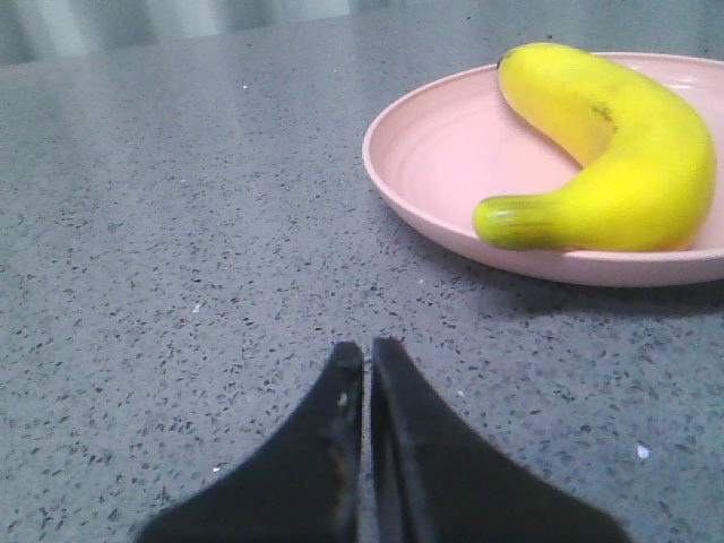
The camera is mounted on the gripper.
Q: depth check: the banana at x=621, y=160 vs point x=347, y=120, which is farther
If something is missing from the image, reply skip.
A: point x=347, y=120
Q: Estimate depth: point x=639, y=462.
A: about 14.8 cm
Q: Say which is nearer to the lens: point x=324, y=379 or the plate at x=441, y=160. If something is missing from the image, reply skip.
A: point x=324, y=379
